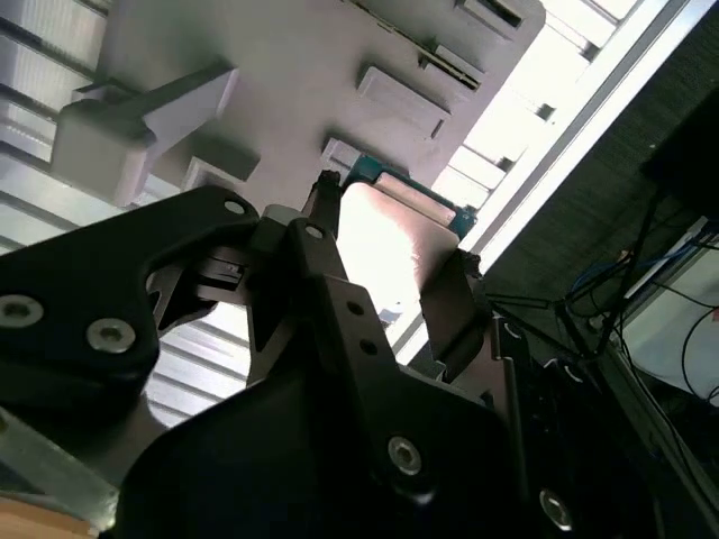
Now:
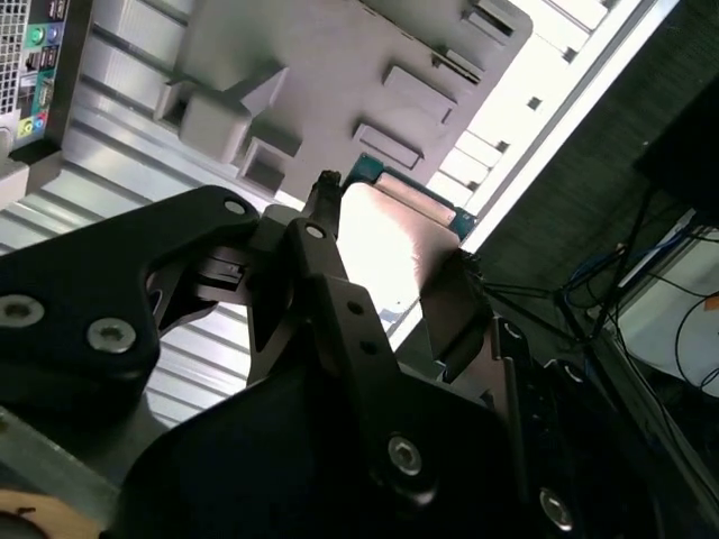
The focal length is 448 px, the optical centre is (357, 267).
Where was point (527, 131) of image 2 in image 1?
[536, 146]
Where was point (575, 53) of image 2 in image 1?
[598, 49]
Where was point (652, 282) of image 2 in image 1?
[658, 292]
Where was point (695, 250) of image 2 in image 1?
[704, 260]
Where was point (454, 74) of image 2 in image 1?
[446, 77]
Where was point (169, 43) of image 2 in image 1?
[88, 37]
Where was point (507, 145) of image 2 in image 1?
[511, 163]
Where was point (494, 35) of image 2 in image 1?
[497, 26]
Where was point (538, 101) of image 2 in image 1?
[550, 109]
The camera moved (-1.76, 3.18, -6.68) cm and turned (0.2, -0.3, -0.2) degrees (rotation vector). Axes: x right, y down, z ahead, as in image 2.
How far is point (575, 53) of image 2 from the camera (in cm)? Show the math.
Same point in image 1: (598, 49)
Lens distortion: small
Corrected for the turn = (598, 49) rotated by (-0.2, 0.3, 0.2) degrees = (601, 51)
Parallax in x = 601 - 575 = 26 px
Pixels from centre = 601 - 357 = 244 px
Depth = (focal length * move right - pixels from centre * move ahead) / parallax = (448 * (-1.76) - 244 * (-6.68)) / 26 = (-788.48 - (-1629.92)) / 26 = 841.44 / 26 = 32.4 cm
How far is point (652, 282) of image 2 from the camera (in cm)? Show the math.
Same point in image 1: (658, 292)
Lens distortion: small
Corrected for the turn = (658, 292) rotated by (-0.2, 0.3, 0.2) degrees = (661, 295)
Parallax in y = 295 - 282 = 13 px
Pixels from centre = 295 - 267 = 28 px
Depth = (focal length * move down - pixels from centre * move ahead) / parallax = (448 * 3.18 - 28 * (-6.68)) / 13 = (1424.64 - (-187.04)) / 13 = 1611.68 / 13 = 124.0 cm
